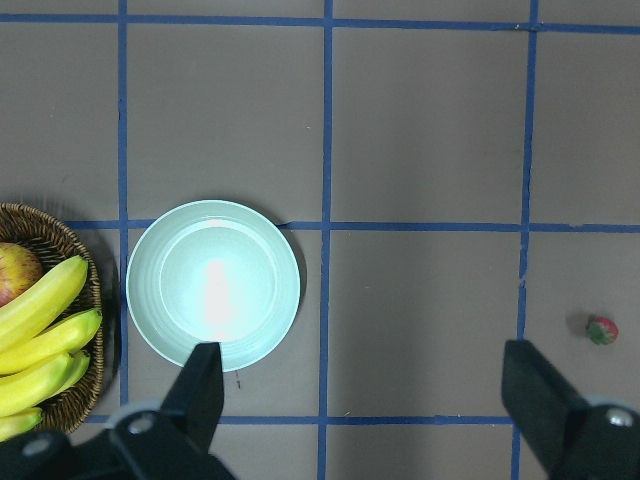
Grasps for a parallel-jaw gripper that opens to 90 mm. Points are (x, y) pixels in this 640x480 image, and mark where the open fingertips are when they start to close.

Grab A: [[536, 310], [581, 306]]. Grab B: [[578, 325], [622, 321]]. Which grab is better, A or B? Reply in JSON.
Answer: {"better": "B", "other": "misses"}

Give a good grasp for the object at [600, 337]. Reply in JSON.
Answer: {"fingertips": [[591, 350], [608, 310]]}

